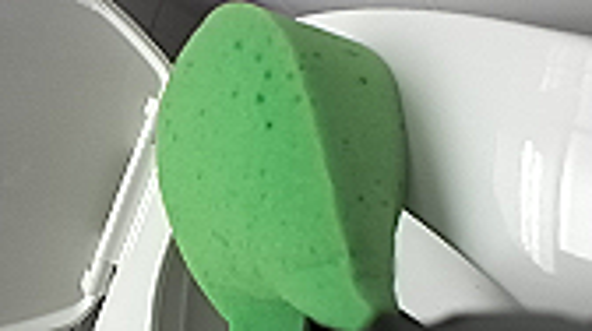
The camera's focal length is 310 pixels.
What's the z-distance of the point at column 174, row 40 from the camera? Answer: The depth is 0.507 meters.
